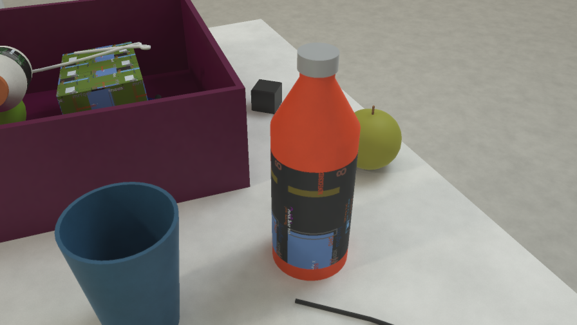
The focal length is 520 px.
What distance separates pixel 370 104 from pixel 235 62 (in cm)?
144.1

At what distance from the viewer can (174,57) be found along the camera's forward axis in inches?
30.03

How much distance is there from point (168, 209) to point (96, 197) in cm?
5.4

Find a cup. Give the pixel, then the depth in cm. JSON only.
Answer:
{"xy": [121, 235], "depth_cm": 40.9}

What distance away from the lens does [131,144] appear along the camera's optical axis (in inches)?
19.08

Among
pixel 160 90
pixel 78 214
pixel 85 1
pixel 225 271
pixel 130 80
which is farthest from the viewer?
pixel 160 90

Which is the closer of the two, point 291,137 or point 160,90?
point 291,137

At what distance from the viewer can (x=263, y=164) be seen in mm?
597

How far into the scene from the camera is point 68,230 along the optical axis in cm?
36.5

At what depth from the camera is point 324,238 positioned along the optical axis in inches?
16.97

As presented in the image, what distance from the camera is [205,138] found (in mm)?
509

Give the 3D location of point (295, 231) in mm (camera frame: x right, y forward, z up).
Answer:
(6, 429, -57)

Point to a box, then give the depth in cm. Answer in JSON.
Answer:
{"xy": [100, 80], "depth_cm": 54.8}

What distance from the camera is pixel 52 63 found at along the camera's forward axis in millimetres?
707

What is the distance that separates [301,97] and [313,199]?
81 millimetres

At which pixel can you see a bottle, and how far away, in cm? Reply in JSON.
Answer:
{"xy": [313, 169], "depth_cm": 38.7}

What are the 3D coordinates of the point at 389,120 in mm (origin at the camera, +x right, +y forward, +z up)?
(109, 562, 45)

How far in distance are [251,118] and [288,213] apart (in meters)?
0.278

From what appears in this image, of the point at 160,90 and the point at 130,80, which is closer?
the point at 130,80

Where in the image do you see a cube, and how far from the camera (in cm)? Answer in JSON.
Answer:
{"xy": [266, 96], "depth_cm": 67.1}

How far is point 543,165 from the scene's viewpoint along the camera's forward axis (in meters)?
1.844
